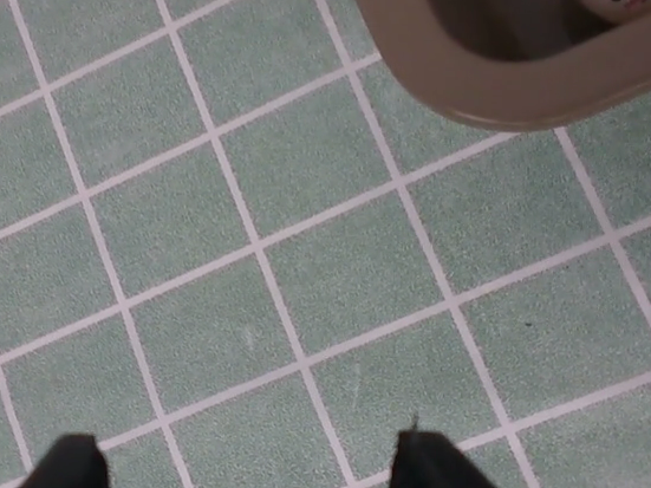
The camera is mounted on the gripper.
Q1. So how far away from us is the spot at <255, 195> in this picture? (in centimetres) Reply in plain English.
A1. The range from the camera to the spot at <255, 195> is 33.3 cm.

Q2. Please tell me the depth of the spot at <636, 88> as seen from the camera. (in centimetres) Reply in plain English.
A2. From where the picture was taken, the spot at <636, 88> is about 22.9 cm away.

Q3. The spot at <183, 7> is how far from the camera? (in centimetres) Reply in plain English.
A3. From where the picture was taken, the spot at <183, 7> is about 34.6 cm away.

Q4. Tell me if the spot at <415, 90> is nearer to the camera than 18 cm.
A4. No

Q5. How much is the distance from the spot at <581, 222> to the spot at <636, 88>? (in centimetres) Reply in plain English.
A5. The vector from the spot at <581, 222> to the spot at <636, 88> has a length of 8.9 cm.

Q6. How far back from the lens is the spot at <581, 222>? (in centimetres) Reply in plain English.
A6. The spot at <581, 222> appears at a camera distance of 31.4 cm.

